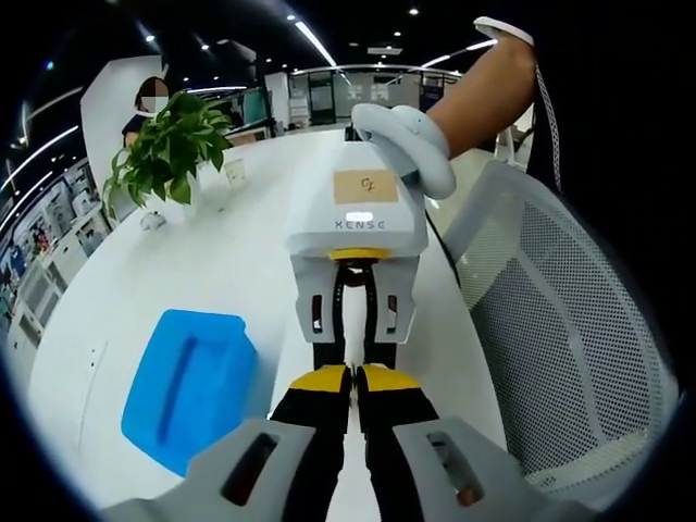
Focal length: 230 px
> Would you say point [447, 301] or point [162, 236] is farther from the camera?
Probably point [162, 236].
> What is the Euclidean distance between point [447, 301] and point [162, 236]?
I'd say 657 millimeters.
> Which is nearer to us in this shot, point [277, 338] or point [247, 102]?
It looks like point [277, 338] is nearer.
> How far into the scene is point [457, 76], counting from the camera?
Approximately 4226 millimeters.
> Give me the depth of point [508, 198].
I'd estimate 250 millimeters.
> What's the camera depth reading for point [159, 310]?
Roughly 266 millimeters.
